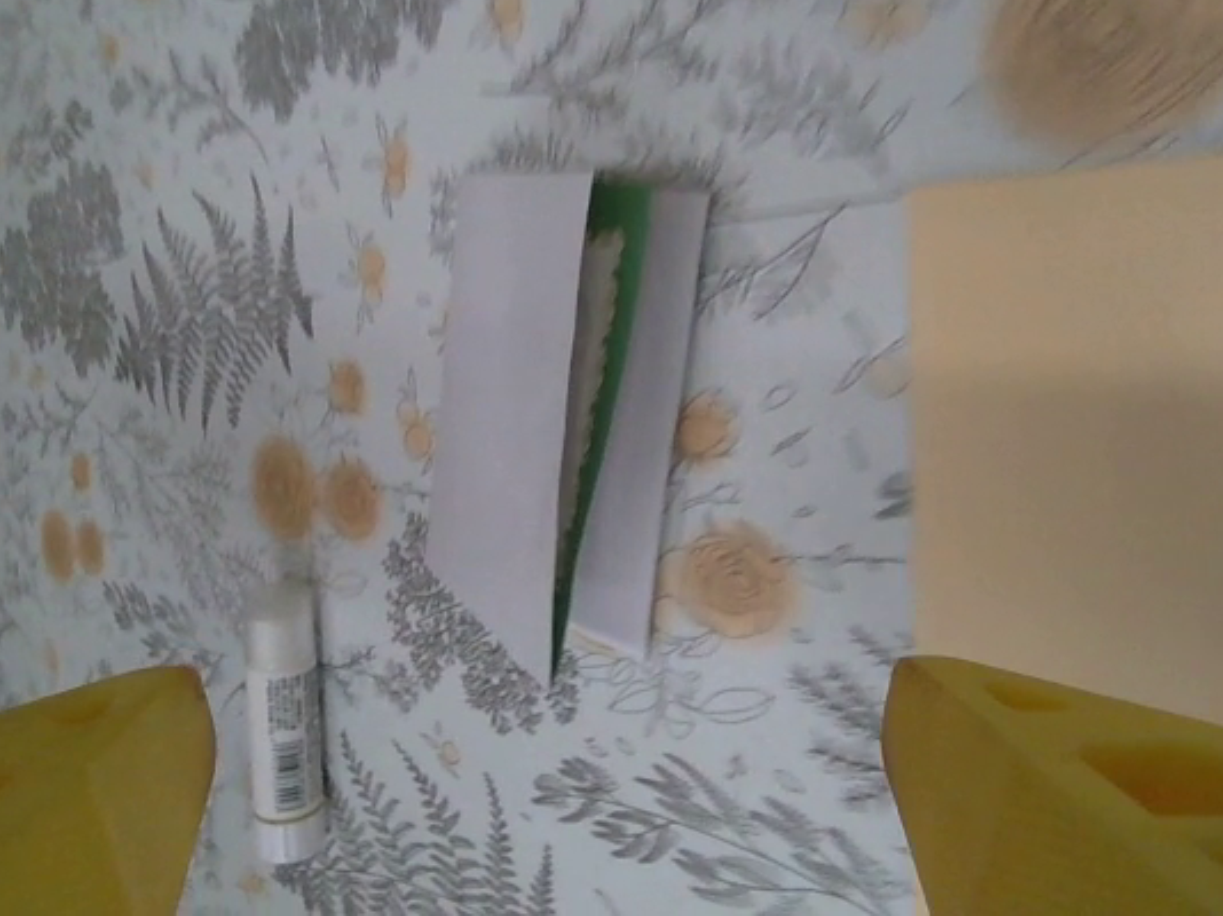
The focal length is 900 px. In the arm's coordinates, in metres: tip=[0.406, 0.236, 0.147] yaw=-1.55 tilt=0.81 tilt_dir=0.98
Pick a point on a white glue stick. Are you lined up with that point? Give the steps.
White glue stick: pixel (285, 720)
Going straight down, the gripper lands at: (931, 525)
Offset right in the picture ≈ -0.215 m
Offset up in the picture ≈ -0.090 m
Picture right, in the arm's axes = (cos(yaw), sin(yaw)) = (cos(-1.55), sin(-1.55)) = (0.021, -1.000)
Picture up, in the arm's axes = (-sin(yaw), cos(yaw)) = (1.000, 0.021)
Move = offset right · picture right + offset up · picture up = -0.215 · (0.021, -1.000) + (-0.090) · (1.000, 0.021) = (-0.095, 0.213) m
Target = tip + move = (0.406, 0.236) + (-0.095, 0.213) = (0.311, 0.449) m
Length of the move = √((-0.095)² + 0.213²) = 0.233 m
Lined up (within 0.02 m)? 0.233 ≥ 0.02, so no
